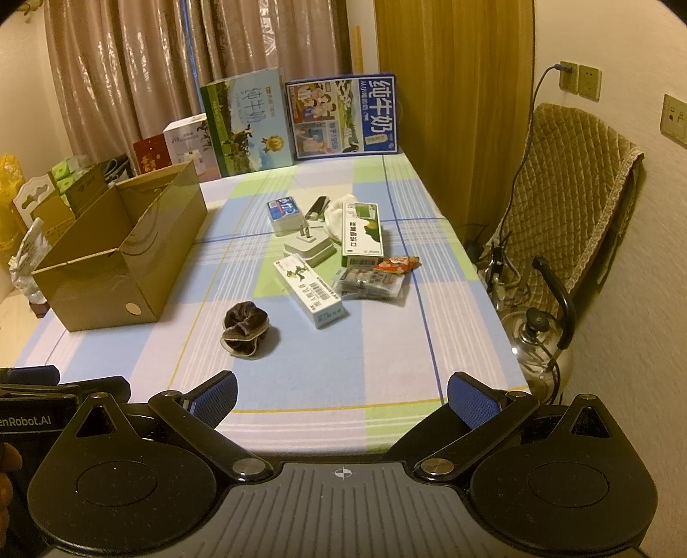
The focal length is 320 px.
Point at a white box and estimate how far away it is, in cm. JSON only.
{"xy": [323, 307], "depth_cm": 37.1}
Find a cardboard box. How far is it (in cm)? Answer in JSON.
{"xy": [110, 272], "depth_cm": 34.6}
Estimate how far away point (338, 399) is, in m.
0.309
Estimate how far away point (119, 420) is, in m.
0.062
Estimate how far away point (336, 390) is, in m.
0.318
